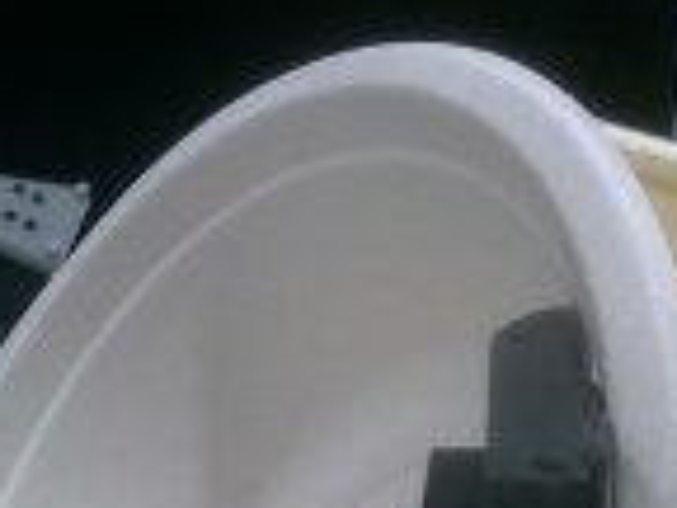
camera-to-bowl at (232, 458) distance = 0.19 m
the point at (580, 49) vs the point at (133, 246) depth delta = 1.23 m
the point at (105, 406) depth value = 0.20 m
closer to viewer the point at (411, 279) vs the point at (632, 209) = the point at (632, 209)
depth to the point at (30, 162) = 1.06 m
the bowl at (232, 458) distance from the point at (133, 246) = 0.04 m
